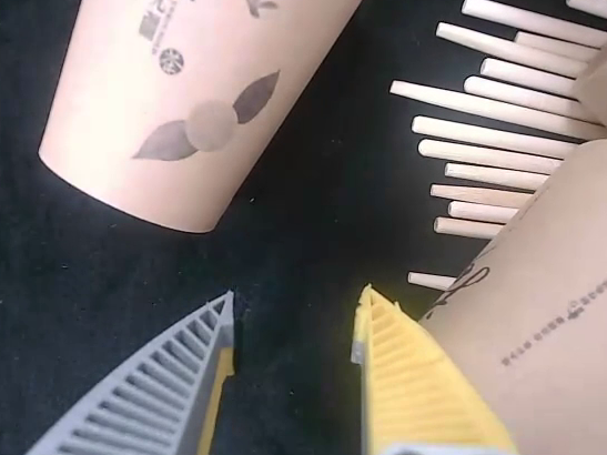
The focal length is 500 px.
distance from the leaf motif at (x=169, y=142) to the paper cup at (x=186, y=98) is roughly 1 centimetre
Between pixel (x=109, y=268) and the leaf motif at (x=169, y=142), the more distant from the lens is pixel (x=109, y=268).
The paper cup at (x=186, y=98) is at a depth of 12 centimetres.
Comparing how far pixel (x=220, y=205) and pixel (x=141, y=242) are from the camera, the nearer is pixel (x=220, y=205).
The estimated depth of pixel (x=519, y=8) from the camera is 17 centimetres.
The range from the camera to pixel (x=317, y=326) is 18 centimetres.
